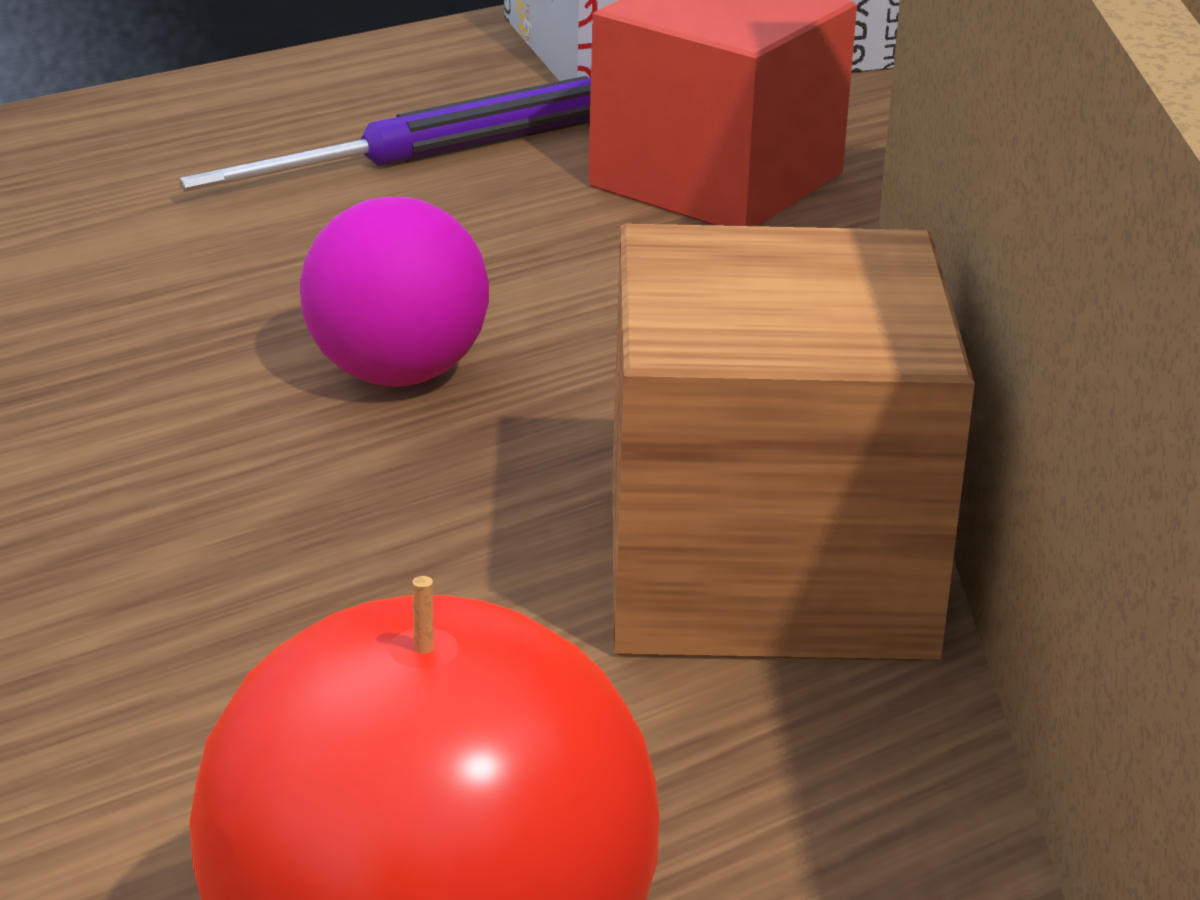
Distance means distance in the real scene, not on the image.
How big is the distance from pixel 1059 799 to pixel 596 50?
251 mm

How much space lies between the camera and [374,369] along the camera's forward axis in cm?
45.8

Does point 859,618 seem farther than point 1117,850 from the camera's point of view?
Yes

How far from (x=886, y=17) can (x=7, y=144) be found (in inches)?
9.07

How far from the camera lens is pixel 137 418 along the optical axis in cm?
46.0

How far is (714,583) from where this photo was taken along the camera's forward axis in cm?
38.7

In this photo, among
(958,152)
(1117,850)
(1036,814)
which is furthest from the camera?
(958,152)

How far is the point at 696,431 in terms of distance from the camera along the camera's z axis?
372 mm

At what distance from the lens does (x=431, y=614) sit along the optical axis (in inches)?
11.58

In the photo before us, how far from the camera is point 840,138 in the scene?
562 millimetres

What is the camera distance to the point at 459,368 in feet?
1.577

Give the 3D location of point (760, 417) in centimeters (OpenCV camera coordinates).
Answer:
(2.5, -0.5, 37.1)

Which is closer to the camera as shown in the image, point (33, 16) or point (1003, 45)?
point (1003, 45)

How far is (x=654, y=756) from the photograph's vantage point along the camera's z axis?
1.220ft

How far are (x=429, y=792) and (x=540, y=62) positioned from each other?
14.79 inches

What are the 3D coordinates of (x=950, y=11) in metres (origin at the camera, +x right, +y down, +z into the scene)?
(0.064, -0.080, 0.425)

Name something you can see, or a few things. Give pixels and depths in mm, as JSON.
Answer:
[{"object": "screwdriver", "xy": [437, 130], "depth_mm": 567}, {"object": "ball", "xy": [394, 291], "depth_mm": 449}]

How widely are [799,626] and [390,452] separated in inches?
3.91
